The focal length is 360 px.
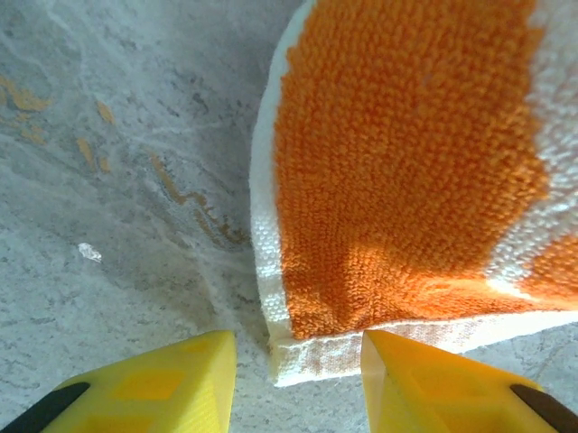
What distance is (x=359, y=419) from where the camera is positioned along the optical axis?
11.4 cm

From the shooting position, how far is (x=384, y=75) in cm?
6.6

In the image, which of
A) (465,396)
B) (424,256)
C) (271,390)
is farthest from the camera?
(271,390)

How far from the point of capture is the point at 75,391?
62mm

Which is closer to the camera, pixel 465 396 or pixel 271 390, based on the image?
pixel 465 396

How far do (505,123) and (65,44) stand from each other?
84 millimetres

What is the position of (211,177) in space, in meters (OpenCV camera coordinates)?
(-0.018, -0.009, 0.080)

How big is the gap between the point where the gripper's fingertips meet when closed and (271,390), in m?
0.021

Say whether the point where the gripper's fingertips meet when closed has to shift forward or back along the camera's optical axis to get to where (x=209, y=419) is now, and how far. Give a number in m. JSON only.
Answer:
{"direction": "back", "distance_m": 0.024}

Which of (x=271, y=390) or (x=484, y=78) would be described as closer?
(x=484, y=78)

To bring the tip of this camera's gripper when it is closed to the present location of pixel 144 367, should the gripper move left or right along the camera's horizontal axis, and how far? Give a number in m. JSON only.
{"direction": "left", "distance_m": 0.031}

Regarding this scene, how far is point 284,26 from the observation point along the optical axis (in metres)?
0.073

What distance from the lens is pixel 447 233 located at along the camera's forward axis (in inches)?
2.99

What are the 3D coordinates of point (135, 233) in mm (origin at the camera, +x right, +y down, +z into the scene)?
(-36, 4, 81)

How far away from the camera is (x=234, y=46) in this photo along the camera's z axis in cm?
7.2

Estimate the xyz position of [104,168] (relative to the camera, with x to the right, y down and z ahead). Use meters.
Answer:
(-0.041, -0.011, 0.076)

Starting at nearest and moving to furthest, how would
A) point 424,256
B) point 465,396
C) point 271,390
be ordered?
point 465,396 → point 424,256 → point 271,390

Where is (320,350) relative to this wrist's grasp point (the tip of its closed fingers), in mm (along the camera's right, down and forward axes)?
(6, 2, 5)

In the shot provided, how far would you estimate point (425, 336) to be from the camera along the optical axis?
4.01 inches

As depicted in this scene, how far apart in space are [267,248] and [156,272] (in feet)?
0.091

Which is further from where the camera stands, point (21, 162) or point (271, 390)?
point (271, 390)

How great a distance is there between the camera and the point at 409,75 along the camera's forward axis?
6.5cm

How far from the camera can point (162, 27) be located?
69mm

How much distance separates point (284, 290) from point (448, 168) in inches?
1.86

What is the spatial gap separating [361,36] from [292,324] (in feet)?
0.226

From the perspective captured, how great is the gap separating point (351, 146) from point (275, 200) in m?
0.021

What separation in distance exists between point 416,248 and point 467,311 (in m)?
0.034
